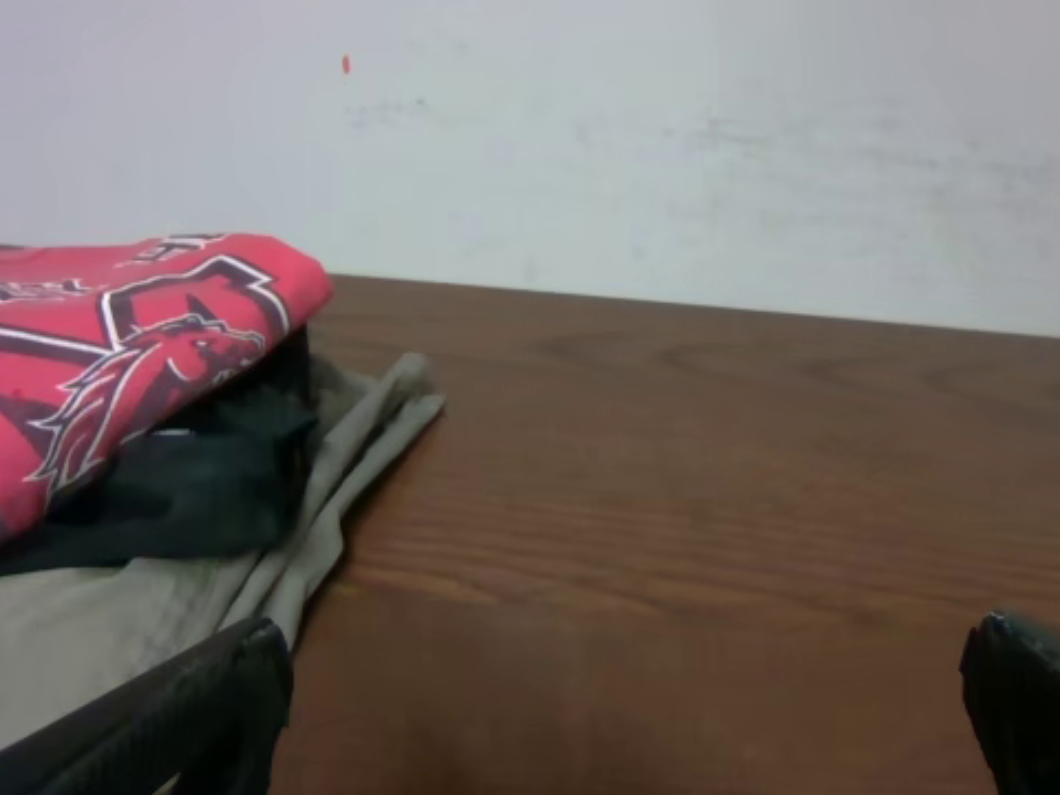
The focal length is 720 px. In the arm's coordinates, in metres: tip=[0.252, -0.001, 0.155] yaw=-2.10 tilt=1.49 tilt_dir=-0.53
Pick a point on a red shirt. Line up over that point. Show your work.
Red shirt: at (71, 363)
Going straight down, the gripper lands: below the image
Offset right in the image ≈ -0.186 m
Offset up in the image ≈ 0.150 m
Image right, in the arm's axes = (cos(yaw), sin(yaw)) = (cos(-2.10), sin(-2.10)) = (-0.505, -0.863)
Image up, in the arm's axes = (-sin(yaw), cos(yaw)) = (0.863, -0.505)
Move = offset right × image right + offset up × image up = -0.186 × (-0.505, -0.863) + 0.150 × (0.863, -0.505) = (0.223, 0.085) m
Goal = tip + move = (0.252, -0.001) + (0.223, 0.085) = (0.475, 0.084) m
Distance to move = √(0.223² + 0.085²) = 0.239 m
Lined up to begin with (within 0.02 m)? 0.239 ≥ 0.02, so no
